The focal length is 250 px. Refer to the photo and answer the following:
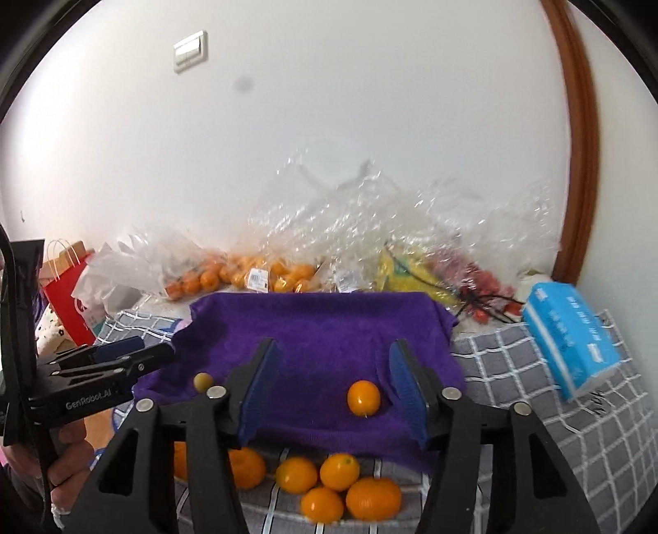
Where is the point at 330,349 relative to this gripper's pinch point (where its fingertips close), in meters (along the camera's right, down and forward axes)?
(-0.005, 0.050, 0.177)

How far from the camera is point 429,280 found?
13.84 inches

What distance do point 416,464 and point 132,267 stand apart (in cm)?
46.6

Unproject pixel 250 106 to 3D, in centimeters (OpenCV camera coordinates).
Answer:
(-15.2, -31.5, 36.4)

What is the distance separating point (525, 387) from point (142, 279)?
1.842ft

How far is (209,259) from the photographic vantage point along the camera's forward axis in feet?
1.545

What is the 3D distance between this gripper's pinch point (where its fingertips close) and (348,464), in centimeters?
10.7

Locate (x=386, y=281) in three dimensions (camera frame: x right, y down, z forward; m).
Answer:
(0.077, 0.002, 0.368)

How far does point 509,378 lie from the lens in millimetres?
224

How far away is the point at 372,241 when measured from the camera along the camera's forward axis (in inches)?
15.08

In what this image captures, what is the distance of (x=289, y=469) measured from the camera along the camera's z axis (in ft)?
0.523

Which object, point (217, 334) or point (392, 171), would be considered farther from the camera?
point (392, 171)

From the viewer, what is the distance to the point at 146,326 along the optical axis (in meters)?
0.350

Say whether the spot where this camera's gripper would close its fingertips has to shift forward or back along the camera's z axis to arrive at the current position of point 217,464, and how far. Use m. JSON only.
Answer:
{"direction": "back", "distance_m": 0.083}

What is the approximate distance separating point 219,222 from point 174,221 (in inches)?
5.32

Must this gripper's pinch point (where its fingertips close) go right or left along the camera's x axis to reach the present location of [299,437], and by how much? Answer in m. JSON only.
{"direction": "left", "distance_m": 0.030}

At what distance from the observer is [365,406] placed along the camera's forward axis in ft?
0.692

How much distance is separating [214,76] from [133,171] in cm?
31.6

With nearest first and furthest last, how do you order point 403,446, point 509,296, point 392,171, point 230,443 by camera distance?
point 230,443 → point 403,446 → point 509,296 → point 392,171

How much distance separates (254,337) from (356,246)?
20.4 centimetres

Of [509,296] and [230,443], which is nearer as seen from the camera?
[230,443]

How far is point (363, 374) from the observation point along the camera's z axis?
0.267 meters

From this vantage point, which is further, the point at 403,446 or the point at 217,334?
the point at 217,334

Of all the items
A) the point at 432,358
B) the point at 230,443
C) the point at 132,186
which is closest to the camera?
the point at 230,443

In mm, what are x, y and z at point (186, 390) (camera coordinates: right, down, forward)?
(-181, 136, 253)

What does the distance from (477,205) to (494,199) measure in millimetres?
40

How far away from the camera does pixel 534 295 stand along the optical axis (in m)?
0.256
